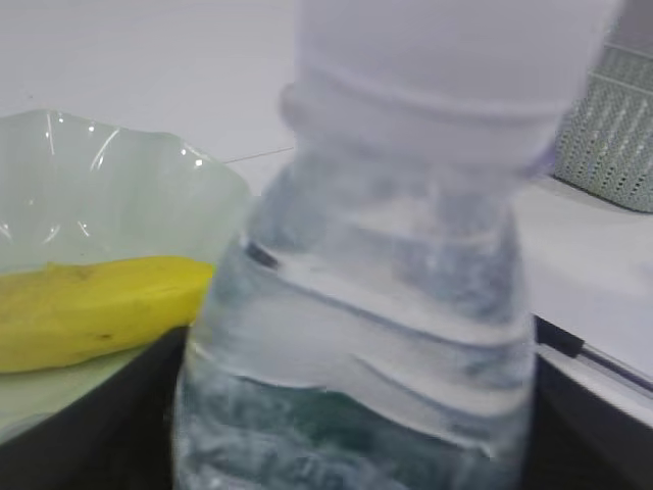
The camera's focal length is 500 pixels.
gripper-frame vertical shift to the plate at 82,152: Up 12 mm
the plate at 82,152 forward separation from fingertips along the gripper's pointing direction: 171 mm
the plate at 82,152 left or right of hand: Left
